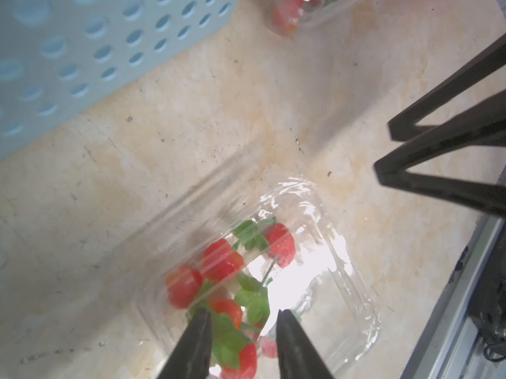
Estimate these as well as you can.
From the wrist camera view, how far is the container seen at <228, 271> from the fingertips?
roughly 2.4 centimetres

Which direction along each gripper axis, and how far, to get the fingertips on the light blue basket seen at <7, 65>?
left by 6.3 centimetres / up by 8.7 centimetres / forward by 0.8 centimetres

